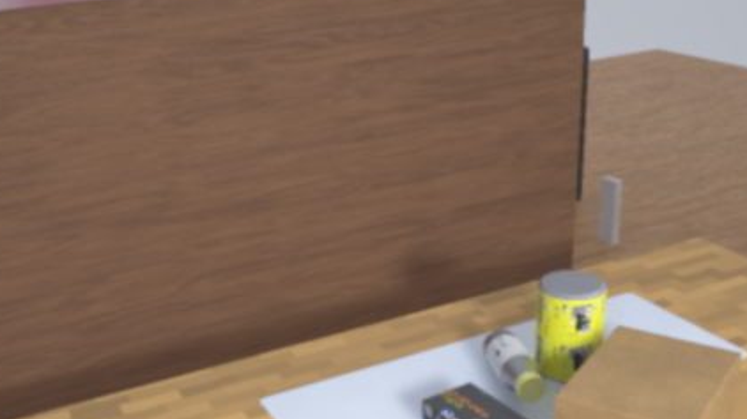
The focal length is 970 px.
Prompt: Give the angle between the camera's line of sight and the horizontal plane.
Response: 20 degrees

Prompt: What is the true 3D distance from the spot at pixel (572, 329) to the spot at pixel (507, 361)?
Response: 79 millimeters

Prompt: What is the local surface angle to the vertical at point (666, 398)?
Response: 90 degrees

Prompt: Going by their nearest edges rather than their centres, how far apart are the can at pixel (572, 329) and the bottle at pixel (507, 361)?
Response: 10 millimeters

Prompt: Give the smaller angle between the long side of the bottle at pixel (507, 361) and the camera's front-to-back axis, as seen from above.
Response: 12 degrees

